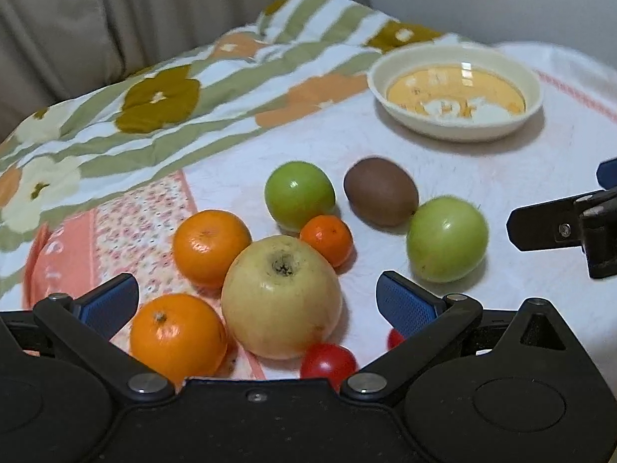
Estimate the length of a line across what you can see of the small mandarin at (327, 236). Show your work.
True size ≈ 3.7 cm
Edges: (309, 220), (351, 256)
Size in the image = sqrt((351 - 309)^2 + (256 - 220)^2) = 55 px
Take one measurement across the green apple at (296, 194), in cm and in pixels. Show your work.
True size ≈ 5.0 cm
Edges: (268, 210), (328, 178)
Size in the image = sqrt((328 - 268)^2 + (210 - 178)^2) = 68 px
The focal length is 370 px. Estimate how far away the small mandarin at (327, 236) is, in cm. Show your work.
Depth = focal length * true size / size in the image = 370 * 3.7 / 55 = 24.9 cm
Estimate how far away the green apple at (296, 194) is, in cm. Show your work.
Depth = focal length * true size / size in the image = 370 * 5.0 / 68 = 27.2 cm
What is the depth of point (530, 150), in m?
0.28
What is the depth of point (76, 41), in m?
1.03
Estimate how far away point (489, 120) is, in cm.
31.5
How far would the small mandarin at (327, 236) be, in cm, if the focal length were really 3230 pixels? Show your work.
Depth = focal length * true size / size in the image = 3230 * 3.7 / 55 = 217.3 cm
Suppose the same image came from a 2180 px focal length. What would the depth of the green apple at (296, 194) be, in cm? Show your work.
Depth = focal length * true size / size in the image = 2180 * 5.0 / 68 = 160.3 cm
